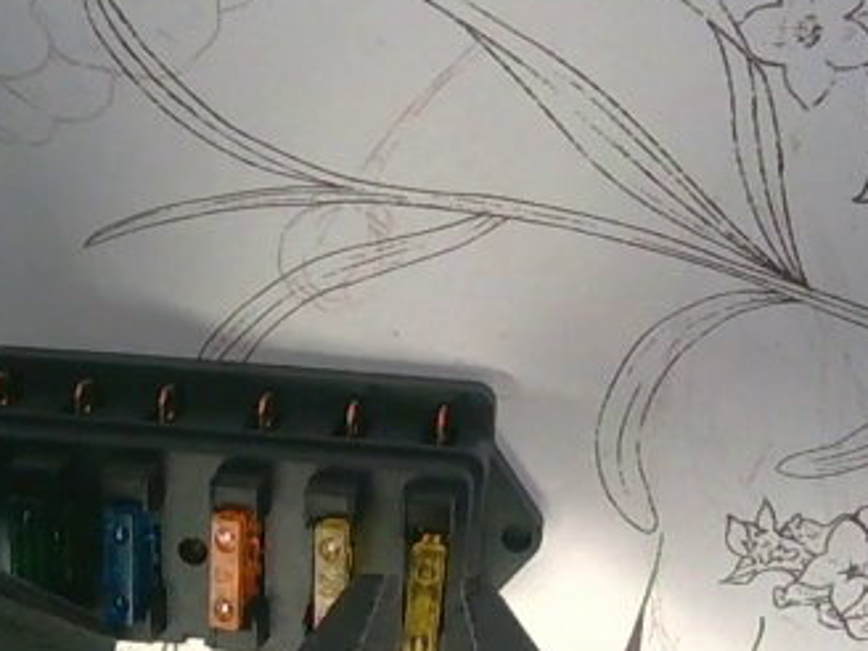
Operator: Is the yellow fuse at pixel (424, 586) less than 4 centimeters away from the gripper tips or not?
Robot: yes
